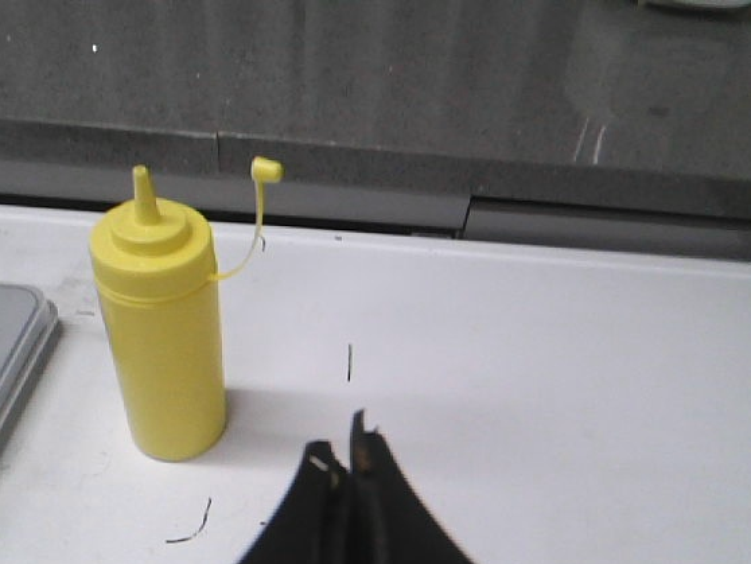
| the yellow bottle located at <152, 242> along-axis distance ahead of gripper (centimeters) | 21.0 |
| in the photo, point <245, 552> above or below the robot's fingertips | below |
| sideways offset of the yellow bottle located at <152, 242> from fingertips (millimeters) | left: 92 |
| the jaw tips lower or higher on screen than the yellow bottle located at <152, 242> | lower |
